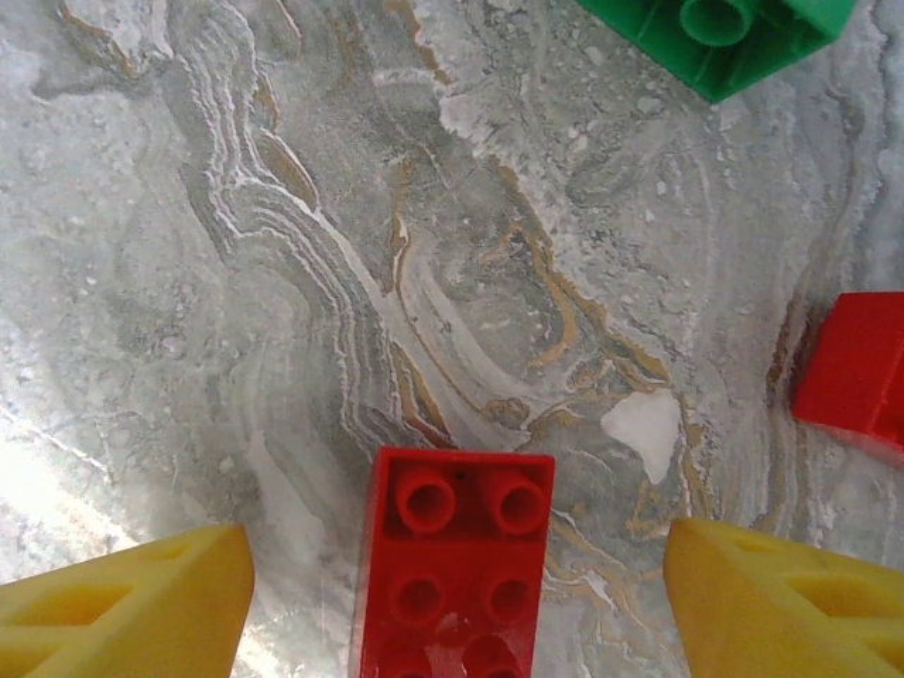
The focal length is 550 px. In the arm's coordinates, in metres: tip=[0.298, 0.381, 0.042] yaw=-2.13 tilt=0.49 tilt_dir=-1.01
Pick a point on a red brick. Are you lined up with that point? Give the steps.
Red brick: pixel (452, 565)
Where the gripper would land: (456, 542)
Gap right in the picture ≈ 0.000 m
Gap up in the picture ≈ -0.004 m
Picture right, in the arm's axes = (cos(yaw), sin(yaw)) = (cos(-2.13), sin(-2.13)) = (-0.531, -0.848)
Picture up, in the arm's axes = (-sin(yaw), cos(yaw)) = (0.848, -0.531)
Move = gap right · picture right + gap up · picture up = 0.000 · (-0.531, -0.848) + (-0.004) · (0.848, -0.531) = (-0.003, 0.002) m
New position = tip + move = (0.298, 0.381) + (-0.003, 0.002) = (0.295, 0.383) m
Length of the move = √((-0.003)² + 0.002²) = 0.004 m
Lined up (within 0.02 m)? 0.004 < 0.02, so yes
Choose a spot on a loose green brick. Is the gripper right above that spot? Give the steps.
Loose green brick: pixel (721, 36)
Where the gripper would land: (456, 542)
Gap right in the picture ≈ 0.055 m
Gap up in the picture ≈ 0.093 m
Picture right, in the arm's axes = (cos(yaw), sin(yaw)) = (cos(-2.13), sin(-2.13)) = (-0.531, -0.848)
Picture up, in the arm's axes = (-sin(yaw), cos(yaw)) = (0.848, -0.531)
Move = gap right · picture right + gap up · picture up = 0.055 · (-0.531, -0.848) + 0.093 · (0.848, -0.531) = (0.050, -0.096) m
New position = tip + move = (0.298, 0.381) + (0.050, -0.096) = (0.348, 0.285) m
Length of the move = √(0.050² + (-0.096)²) = 0.108 m
Lined up (within 0.02 m)? 0.108 ≥ 0.02, so no
